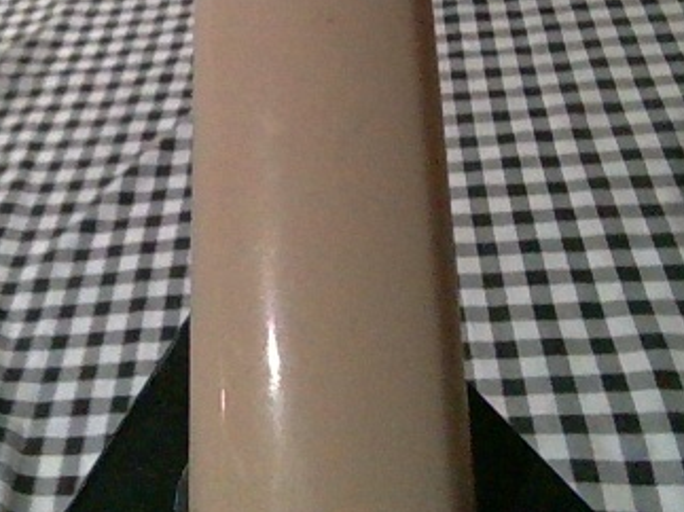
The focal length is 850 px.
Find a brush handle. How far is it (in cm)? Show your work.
Pixel: (318, 51)
Opposite edges: (196, 139), (441, 130)
Span in pixels = sqrt((441 - 196)^2 + (139 - 130)^2) = 245 px
True span ≈ 2.3 cm
Depth = focal length * true span / span in pixels = 850 * 2.3 / 245 = 8.0 cm
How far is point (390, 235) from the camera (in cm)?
7.3
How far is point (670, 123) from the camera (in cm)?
47.8
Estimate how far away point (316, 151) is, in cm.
7.5
